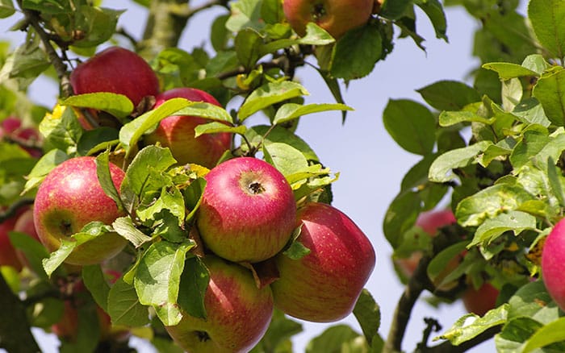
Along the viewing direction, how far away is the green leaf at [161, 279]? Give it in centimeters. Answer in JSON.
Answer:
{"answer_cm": 84.2}
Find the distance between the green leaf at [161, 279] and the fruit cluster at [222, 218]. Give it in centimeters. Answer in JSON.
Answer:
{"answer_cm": 6.4}
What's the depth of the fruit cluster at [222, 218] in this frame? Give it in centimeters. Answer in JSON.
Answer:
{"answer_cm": 87.9}
